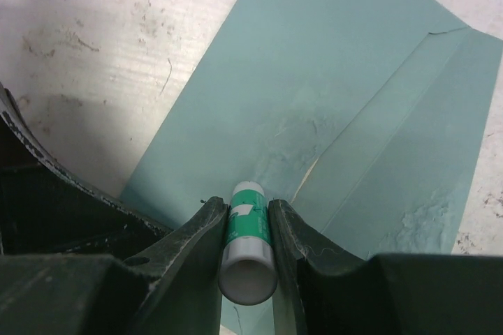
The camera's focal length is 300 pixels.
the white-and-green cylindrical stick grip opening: 1.7 cm.
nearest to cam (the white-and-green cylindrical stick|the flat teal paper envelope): The white-and-green cylindrical stick.
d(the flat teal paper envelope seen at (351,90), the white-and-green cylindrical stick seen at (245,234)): 10.4 cm.
